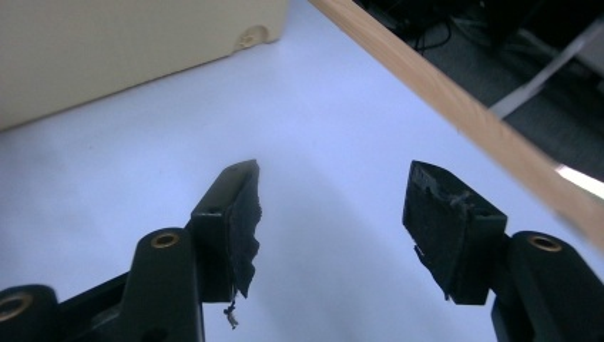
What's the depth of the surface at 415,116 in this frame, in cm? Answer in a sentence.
The depth of the surface at 415,116 is 35.8 cm.
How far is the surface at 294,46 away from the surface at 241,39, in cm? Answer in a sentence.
The 3D distance between the surface at 294,46 and the surface at 241,39 comes to 7.1 cm.
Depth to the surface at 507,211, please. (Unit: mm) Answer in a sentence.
Relative to the camera, the surface at 507,211 sits at a depth of 311 mm.
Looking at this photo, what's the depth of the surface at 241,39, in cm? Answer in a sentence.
The surface at 241,39 is at a depth of 33.8 cm.
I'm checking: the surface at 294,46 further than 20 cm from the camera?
Yes.
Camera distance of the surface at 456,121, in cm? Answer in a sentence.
From the lens, the surface at 456,121 is about 36.9 cm away.
